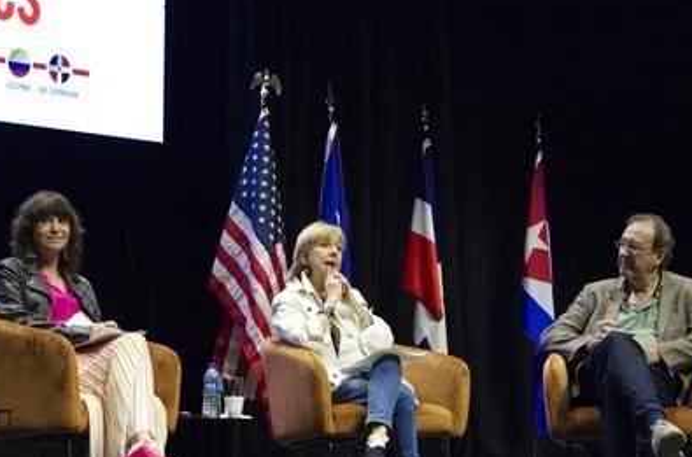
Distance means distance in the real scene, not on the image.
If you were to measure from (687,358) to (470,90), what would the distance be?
261 cm

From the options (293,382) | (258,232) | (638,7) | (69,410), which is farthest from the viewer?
(638,7)

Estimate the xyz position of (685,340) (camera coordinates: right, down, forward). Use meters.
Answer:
(1.03, 0.34, 4.83)

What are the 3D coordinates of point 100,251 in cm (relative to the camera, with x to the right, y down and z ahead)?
(-100, 9, 635)

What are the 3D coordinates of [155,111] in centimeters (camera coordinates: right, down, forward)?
(-74, -45, 602)

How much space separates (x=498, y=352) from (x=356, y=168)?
41.5 inches

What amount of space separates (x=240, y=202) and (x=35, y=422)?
2.16 meters

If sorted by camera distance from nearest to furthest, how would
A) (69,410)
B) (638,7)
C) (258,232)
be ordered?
(69,410) < (258,232) < (638,7)

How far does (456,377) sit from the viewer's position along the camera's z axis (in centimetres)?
516

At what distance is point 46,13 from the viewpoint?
5761 mm

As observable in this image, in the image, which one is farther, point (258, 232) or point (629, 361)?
point (258, 232)

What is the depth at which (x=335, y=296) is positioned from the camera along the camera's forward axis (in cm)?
502

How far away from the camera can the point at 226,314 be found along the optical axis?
618 centimetres

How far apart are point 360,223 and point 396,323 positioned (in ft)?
1.50

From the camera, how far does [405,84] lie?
698 cm

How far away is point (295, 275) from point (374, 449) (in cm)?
80

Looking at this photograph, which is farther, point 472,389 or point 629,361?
point 472,389

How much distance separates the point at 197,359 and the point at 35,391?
7.76 feet

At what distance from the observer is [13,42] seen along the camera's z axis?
564cm

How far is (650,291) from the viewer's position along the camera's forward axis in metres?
5.07

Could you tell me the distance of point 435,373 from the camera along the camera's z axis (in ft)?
17.1

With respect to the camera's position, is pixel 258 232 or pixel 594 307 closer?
pixel 594 307

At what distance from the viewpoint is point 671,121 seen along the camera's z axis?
24.5 ft
